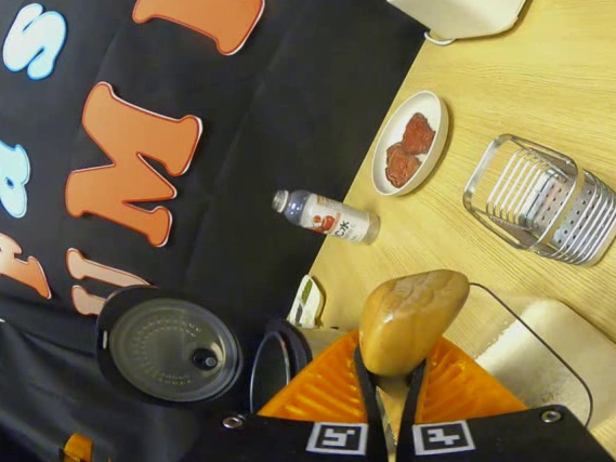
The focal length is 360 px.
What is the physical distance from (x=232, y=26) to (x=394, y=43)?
0.388 m

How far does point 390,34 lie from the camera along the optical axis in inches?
26.30

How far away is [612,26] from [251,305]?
1068 mm

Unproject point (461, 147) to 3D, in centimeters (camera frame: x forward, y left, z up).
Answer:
(44.7, -22.0, 13.4)

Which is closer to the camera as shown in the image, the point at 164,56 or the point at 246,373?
the point at 246,373

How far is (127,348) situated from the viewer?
0.413 metres

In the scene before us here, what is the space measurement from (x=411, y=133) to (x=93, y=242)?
0.862 meters

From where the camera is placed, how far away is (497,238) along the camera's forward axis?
1.127 feet

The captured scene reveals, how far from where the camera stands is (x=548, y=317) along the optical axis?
9.30 inches

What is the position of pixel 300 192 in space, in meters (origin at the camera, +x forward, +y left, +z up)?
(0.583, 0.013, 0.074)

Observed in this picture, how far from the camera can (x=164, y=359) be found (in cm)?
44.8

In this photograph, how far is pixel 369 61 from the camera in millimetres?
699

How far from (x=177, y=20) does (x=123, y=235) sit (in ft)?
1.982

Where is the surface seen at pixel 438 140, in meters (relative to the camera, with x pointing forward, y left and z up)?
(0.472, -0.195, 0.153)

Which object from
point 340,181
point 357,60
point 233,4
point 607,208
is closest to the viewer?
point 607,208

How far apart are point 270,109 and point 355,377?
0.730 metres

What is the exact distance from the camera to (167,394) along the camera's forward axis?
1.420 feet

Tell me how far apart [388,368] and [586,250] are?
211mm

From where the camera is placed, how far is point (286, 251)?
919 mm

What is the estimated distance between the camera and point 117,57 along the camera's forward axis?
61.5 cm

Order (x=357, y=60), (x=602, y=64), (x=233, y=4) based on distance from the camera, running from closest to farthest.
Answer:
(x=602, y=64) < (x=233, y=4) < (x=357, y=60)

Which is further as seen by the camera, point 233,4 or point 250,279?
point 250,279

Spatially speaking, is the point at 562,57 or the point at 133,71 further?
the point at 133,71
